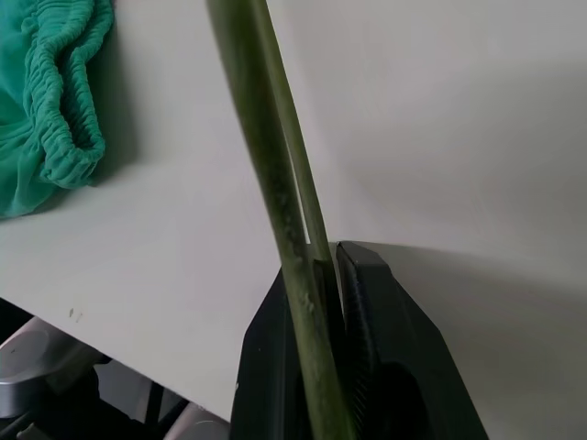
Prompt: Please identify which of the surface at 34,190 and the surface at 364,118 is nearest the camera.
Response: The surface at 364,118.

Prompt: Depth to the surface at 537,301, please.
Response: About 3.4 in.

Prompt: Find the difference in distance from the camera, the surface at 158,145 versus the surface at 434,171.
Response: About 2.2 in.

Prompt: What's farther from the viewpoint: the surface at 346,145 or the surface at 134,137?
Response: The surface at 134,137.

Prompt: Can you estimate how far the surface at 434,171 is from the surface at 537,301?
Response: About 1.6 in.

Prompt: Taking depth into account, what's the distance between the surface at 134,137 and the surface at 158,145?
Response: About 0.6 in.

